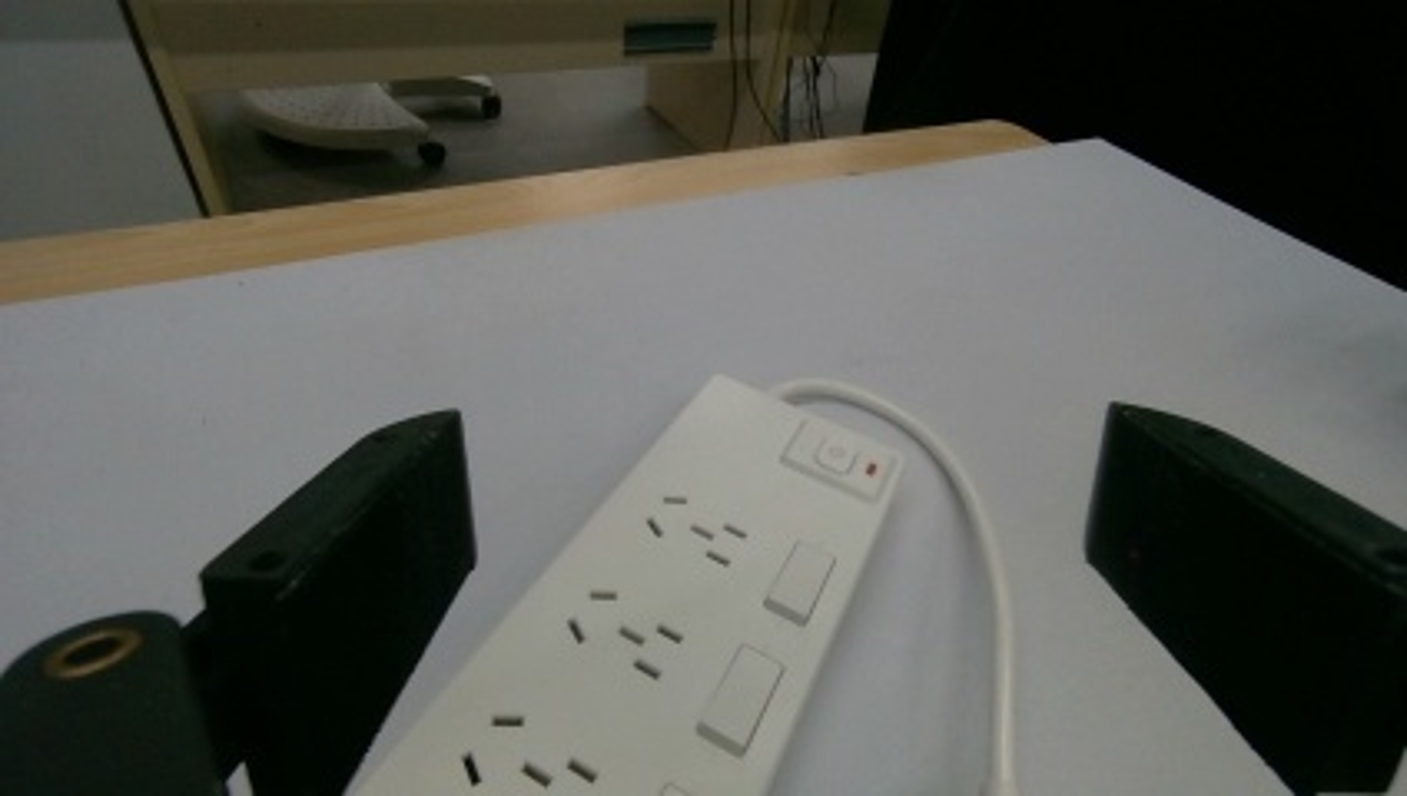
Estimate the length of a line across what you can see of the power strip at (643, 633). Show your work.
Real size ≈ 8.4 cm
Edges: (558, 561), (780, 750)
Size in the image = √((780 − 558)² + (750 − 561)²) = 292 px
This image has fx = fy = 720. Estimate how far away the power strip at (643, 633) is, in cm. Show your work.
Distance from the camera = focal length × real size ÷ size in the image = 720 × 8.4 ÷ 292 = 20.7 cm
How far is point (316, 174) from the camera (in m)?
1.676
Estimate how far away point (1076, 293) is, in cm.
43.4
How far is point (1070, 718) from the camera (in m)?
0.230
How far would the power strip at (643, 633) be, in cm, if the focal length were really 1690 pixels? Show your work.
Distance from the camera = focal length × real size ÷ size in the image = 1690 × 8.4 ÷ 292 = 48.6 cm
